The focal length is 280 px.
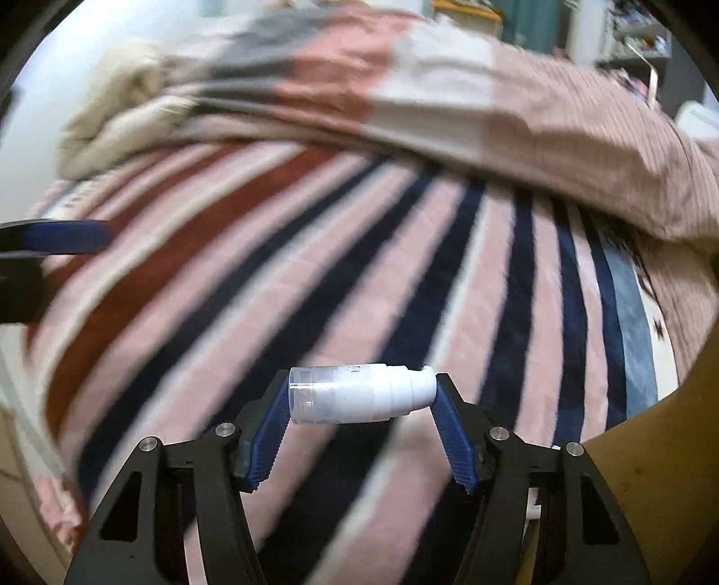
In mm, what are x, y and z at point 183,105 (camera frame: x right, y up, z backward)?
(-330, 378, -338)

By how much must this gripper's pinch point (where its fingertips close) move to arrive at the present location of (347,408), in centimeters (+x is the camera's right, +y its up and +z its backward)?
(-0.5, -0.2, 2.8)

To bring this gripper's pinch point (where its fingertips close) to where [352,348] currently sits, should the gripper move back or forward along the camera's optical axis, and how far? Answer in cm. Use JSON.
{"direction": "forward", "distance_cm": 4.7}

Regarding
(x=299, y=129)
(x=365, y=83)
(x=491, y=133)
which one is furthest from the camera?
(x=299, y=129)

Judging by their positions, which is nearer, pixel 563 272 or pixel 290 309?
pixel 290 309

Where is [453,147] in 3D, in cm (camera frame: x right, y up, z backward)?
(12.6, 21.1, -30.8)

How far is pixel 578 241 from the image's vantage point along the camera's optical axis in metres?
0.282

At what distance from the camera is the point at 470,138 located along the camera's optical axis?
0.291m

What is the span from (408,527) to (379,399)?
0.276 ft

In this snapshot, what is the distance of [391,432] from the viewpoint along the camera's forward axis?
14.5cm

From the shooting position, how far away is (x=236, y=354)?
0.547 feet

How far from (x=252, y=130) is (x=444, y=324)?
1.387 ft

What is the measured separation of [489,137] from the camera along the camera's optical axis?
27.9cm

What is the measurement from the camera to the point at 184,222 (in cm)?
24.4

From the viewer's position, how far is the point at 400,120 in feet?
1.022

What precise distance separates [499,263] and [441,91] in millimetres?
249

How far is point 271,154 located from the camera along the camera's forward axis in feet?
1.137

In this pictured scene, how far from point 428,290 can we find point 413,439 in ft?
0.371

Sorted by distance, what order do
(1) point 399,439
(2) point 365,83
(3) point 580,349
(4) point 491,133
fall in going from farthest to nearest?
1. (2) point 365,83
2. (4) point 491,133
3. (3) point 580,349
4. (1) point 399,439

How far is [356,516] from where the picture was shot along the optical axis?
11.5cm

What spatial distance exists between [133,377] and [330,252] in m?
0.187

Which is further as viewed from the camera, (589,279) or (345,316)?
(589,279)

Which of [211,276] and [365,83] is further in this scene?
[365,83]

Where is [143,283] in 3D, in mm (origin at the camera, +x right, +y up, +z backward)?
(-193, 21, -193)

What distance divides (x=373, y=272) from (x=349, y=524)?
0.577 ft

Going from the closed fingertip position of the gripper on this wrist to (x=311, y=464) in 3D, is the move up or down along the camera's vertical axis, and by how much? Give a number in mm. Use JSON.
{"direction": "down", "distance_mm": 49}

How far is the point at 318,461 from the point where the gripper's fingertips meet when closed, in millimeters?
53
